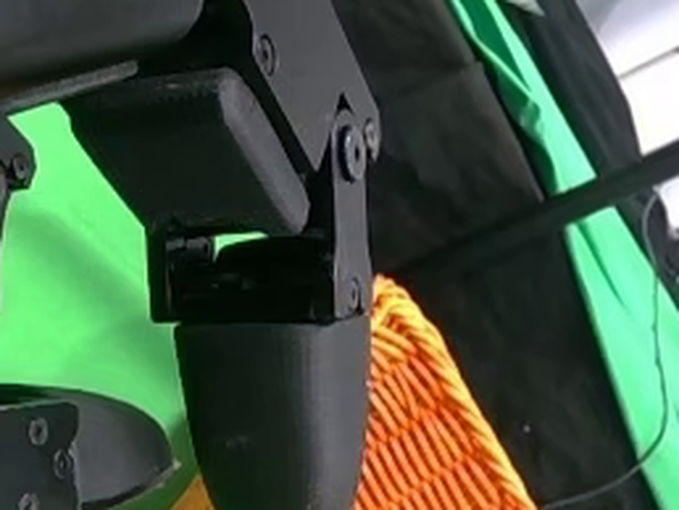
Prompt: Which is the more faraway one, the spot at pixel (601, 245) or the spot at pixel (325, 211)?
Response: The spot at pixel (601, 245)

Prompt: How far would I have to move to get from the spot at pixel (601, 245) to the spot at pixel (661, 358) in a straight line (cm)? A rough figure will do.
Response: 14 centimeters

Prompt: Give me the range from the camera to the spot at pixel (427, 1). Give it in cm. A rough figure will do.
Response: 82 centimeters

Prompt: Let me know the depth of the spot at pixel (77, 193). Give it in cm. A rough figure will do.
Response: 40 centimeters

